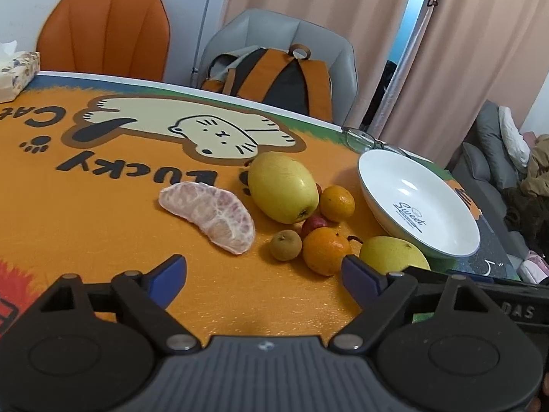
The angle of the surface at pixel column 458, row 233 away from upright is 45°.
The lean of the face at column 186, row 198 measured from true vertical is 64°.
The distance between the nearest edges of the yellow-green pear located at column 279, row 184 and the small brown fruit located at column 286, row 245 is 1.6 cm.
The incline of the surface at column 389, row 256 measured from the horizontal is 31°.
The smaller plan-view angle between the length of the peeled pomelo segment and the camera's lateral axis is 27°.
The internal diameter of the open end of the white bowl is 19.2 cm.
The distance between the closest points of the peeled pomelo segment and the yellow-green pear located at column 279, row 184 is 1.6 cm.
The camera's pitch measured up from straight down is 51°.
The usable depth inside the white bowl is 3.4 cm.
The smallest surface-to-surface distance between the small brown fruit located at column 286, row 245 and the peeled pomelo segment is 1.4 cm.
